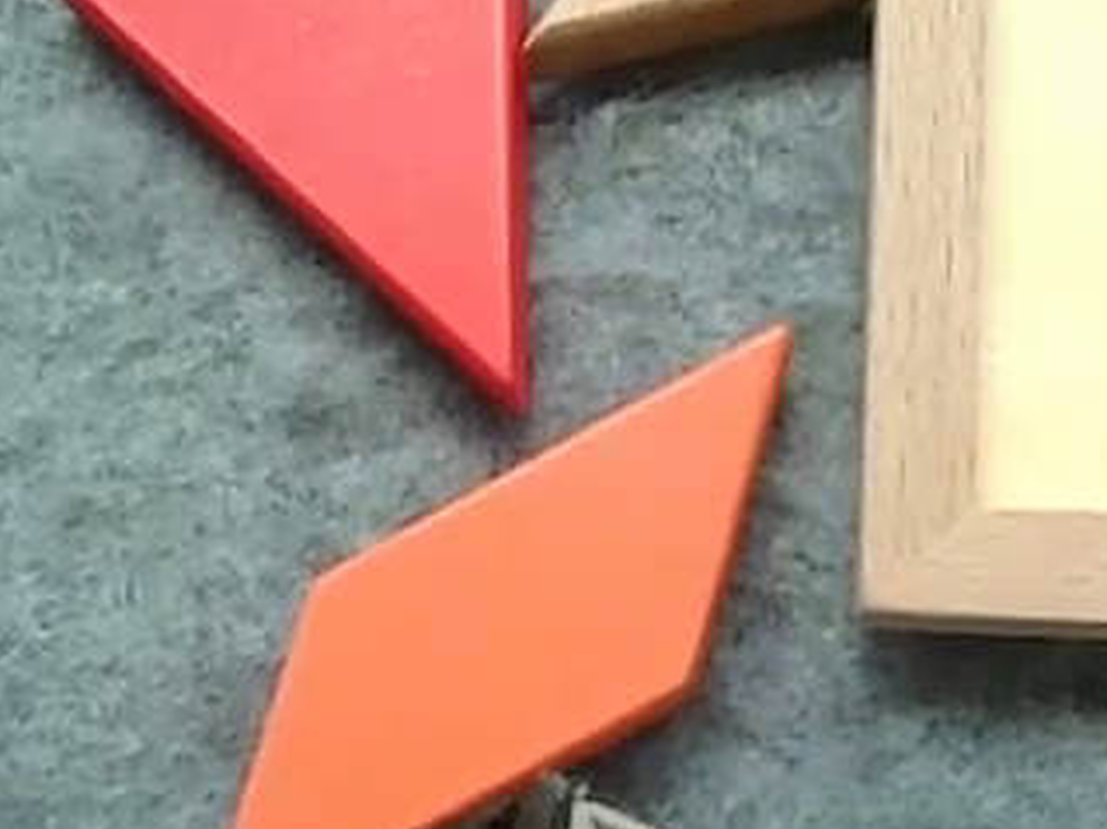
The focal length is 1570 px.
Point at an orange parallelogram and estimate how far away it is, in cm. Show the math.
Position in the image: (503, 635)
Edges: (427, 517), (564, 764)
Size in the image = √((564 − 427)² + (764 − 517)²) = 282 px
Real size ≈ 2.6 cm
Depth = focal length × real size / size in the image = 1570 × 2.6 / 282 = 14.5 cm
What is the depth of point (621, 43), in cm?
15.1
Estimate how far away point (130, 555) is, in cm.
15.2
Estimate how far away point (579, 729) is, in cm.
13.5
